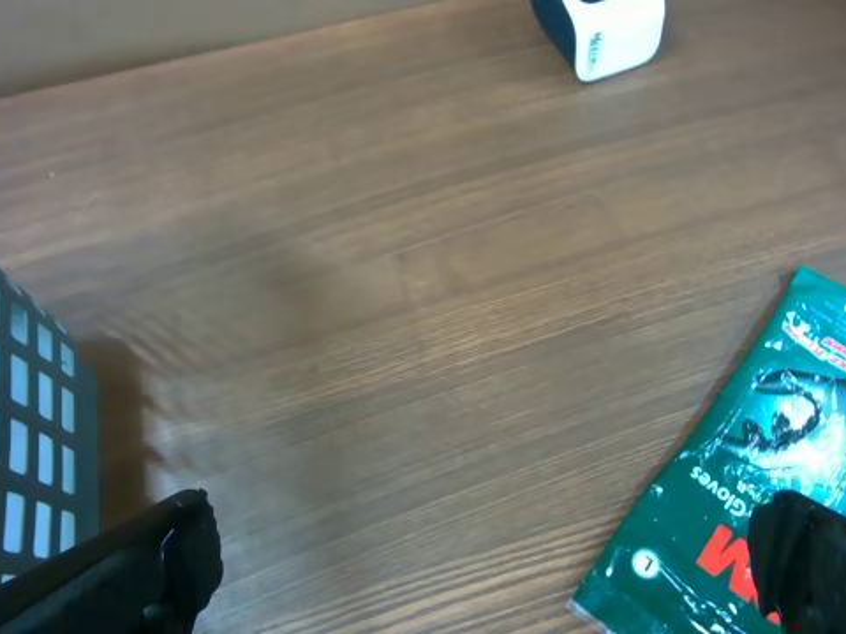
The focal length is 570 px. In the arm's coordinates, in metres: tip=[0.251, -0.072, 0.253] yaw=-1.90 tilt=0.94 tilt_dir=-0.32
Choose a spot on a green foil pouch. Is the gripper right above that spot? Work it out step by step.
Green foil pouch: at (838, 416)
Where the gripper would land: (493, 588)
Error right in the image ≈ 0.221 m
Error up in the image ≈ 0.100 m
Image right, in the arm's axes = (cos(yaw), sin(yaw)) = (cos(-1.90), sin(-1.90)) = (-0.323, -0.946)
Image up, in the arm's axes = (-sin(yaw), cos(yaw)) = (0.946, -0.323)
Move = error right · image right + error up · image up = 0.221 · (-0.323, -0.946) + 0.100 · (0.946, -0.323) = (0.023, -0.241) m
Target = tip + move = (0.251, -0.072) + (0.023, -0.241) = (0.274, -0.313) m
Distance to move = √(0.023² + (-0.241)²) = 0.242 m
Lined up (within 0.02 m)? 0.242 ≥ 0.02, so no
